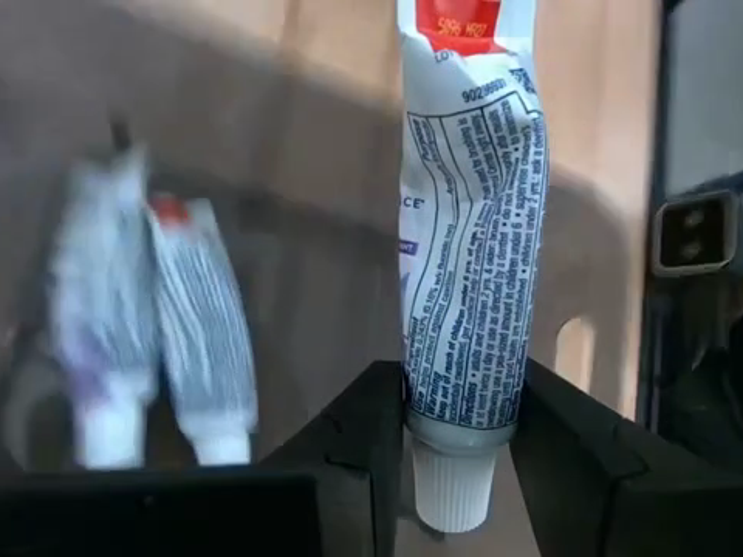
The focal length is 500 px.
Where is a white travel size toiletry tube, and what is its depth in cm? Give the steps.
Pixel: (469, 232)
Opposite edges: (400, 267), (537, 266)
Size in the image = sqrt((537 - 400)**2 + (267 - 266)**2) = 137 px
Actual size ~ 2.4 cm
Distance = focal length * actual size / size in the image = 500 * 2.4 / 137 = 8.8 cm
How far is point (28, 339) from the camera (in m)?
0.164
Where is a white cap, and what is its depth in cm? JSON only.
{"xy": [454, 491], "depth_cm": 9.5}
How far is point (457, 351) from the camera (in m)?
0.087
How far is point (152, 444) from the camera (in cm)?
16.9
